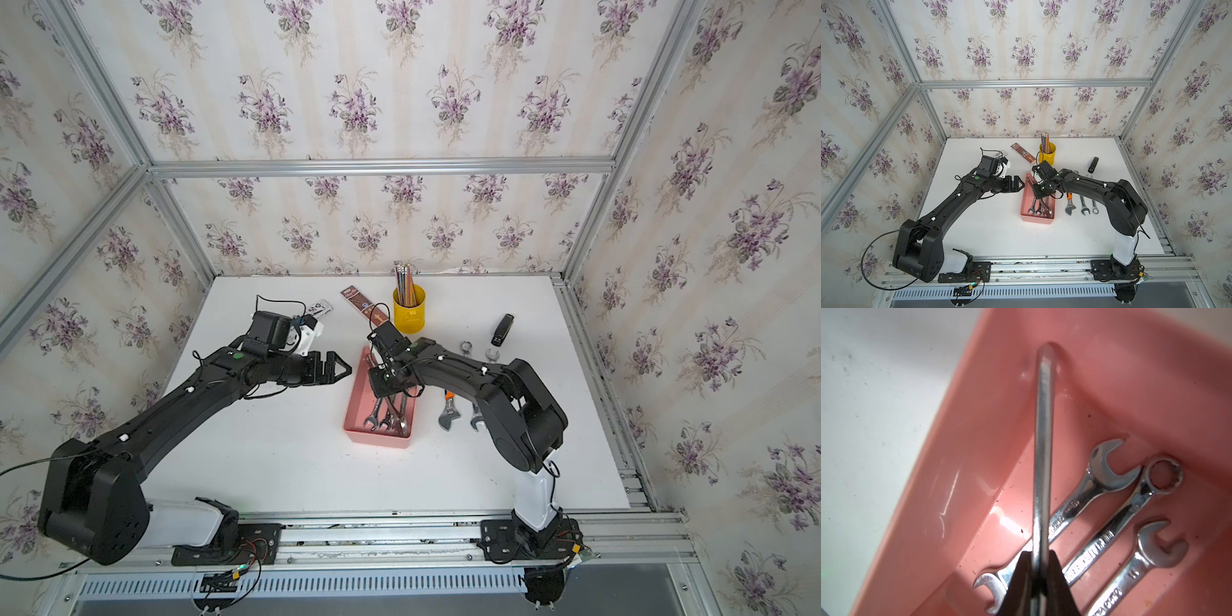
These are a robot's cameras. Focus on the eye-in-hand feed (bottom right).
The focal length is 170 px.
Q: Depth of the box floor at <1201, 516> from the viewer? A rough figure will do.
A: It's roughly 0.11 m from the lens.
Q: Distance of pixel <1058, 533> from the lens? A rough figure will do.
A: 0.13 m.
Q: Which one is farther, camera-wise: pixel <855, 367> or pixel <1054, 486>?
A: Probably pixel <855, 367>.
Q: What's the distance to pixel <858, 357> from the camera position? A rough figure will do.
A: I'd say 0.19 m.
